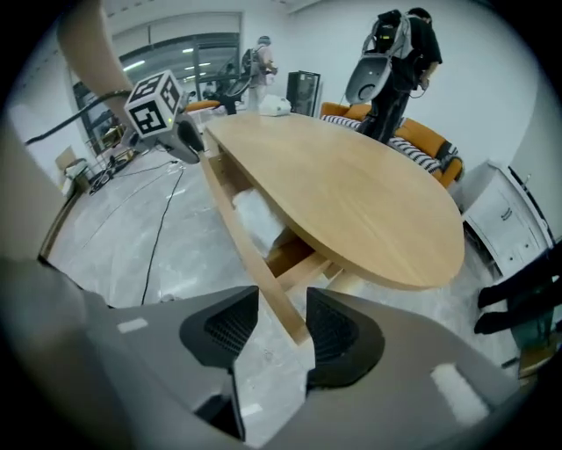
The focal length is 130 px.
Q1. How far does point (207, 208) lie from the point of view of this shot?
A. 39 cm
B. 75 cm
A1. B. 75 cm

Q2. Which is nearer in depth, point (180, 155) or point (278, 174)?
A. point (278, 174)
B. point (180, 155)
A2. A. point (278, 174)

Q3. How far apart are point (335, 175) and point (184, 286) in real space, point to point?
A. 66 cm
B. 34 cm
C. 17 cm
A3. A. 66 cm

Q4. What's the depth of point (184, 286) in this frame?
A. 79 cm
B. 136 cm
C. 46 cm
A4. C. 46 cm

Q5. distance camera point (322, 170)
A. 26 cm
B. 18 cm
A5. B. 18 cm

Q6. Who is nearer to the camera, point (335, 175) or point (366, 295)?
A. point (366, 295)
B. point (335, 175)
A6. B. point (335, 175)

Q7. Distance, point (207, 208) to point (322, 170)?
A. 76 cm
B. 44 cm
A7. A. 76 cm

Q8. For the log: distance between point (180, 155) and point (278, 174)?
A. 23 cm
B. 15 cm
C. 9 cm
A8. A. 23 cm

